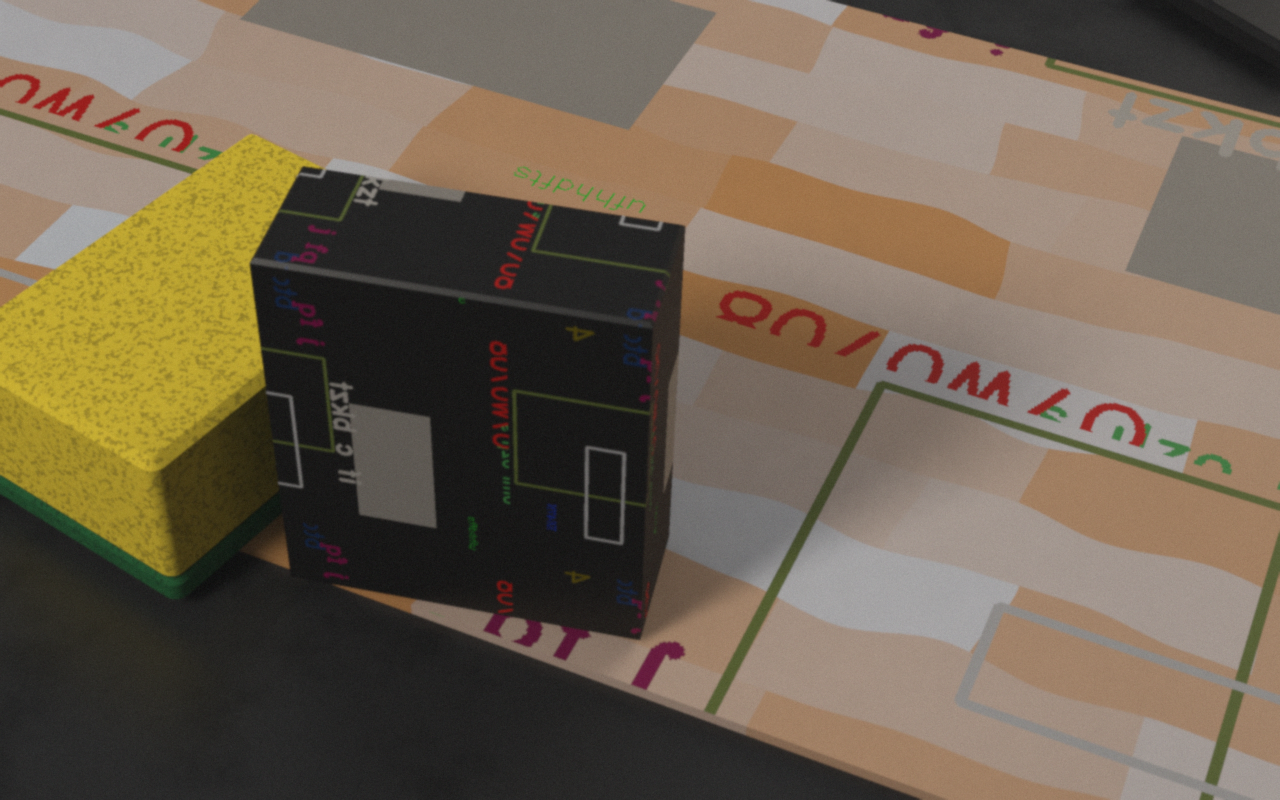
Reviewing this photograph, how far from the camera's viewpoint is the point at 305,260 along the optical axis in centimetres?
37.5

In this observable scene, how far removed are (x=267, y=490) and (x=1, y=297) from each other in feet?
0.335

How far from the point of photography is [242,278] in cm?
44.0

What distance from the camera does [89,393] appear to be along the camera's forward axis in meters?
0.414

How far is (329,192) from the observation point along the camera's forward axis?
389mm

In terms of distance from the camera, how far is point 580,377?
0.377m

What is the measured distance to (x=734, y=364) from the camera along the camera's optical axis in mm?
484

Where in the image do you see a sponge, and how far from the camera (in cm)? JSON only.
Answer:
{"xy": [151, 380], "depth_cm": 41.7}

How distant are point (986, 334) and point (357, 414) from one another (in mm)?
167

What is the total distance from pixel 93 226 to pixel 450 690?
6.65 inches

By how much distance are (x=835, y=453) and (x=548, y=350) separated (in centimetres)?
11.0

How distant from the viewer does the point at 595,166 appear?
0.537 metres

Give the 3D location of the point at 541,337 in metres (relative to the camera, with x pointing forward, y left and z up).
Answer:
(0.372, 0.017, 0.011)

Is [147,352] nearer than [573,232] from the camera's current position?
No

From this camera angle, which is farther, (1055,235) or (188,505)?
(1055,235)

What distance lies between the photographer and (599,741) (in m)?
0.409

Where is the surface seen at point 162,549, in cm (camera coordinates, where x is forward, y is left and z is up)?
(41.7, 9.5, -3.0)

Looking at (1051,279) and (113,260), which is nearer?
(113,260)
